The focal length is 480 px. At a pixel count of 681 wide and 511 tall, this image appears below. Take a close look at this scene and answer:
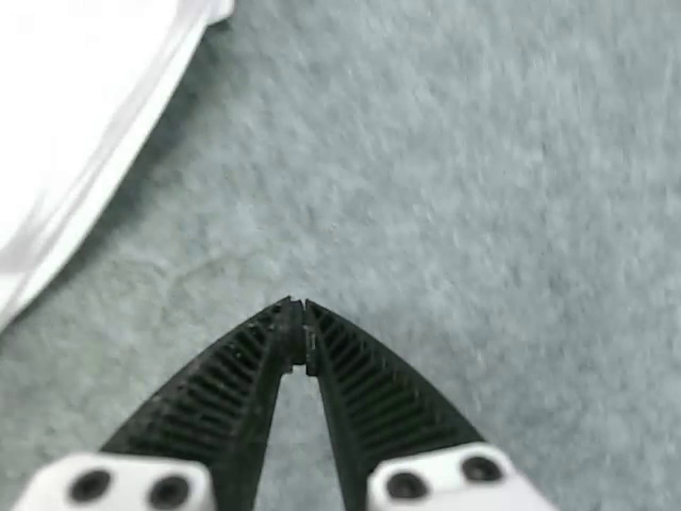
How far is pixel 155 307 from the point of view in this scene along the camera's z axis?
159mm

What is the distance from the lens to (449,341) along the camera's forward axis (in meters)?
0.178

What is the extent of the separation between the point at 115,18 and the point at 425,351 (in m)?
0.150

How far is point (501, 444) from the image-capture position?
0.185m

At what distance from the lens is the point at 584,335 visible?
18.9 centimetres

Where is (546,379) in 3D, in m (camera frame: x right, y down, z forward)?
(0.081, 0.050, 0.187)

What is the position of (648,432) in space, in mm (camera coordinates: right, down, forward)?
(128, 75, 198)

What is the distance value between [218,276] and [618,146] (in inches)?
6.14

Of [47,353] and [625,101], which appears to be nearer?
[47,353]

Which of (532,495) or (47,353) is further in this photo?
(47,353)

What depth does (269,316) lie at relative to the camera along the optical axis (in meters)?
0.126

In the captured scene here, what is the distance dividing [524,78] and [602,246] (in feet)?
0.233

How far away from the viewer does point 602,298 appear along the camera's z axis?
0.189 meters

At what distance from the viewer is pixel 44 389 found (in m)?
0.156

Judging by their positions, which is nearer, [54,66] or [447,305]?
[54,66]

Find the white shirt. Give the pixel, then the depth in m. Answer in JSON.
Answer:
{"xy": [76, 117], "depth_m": 0.150}

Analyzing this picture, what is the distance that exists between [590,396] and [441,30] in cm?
15.0

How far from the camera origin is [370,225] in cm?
16.9
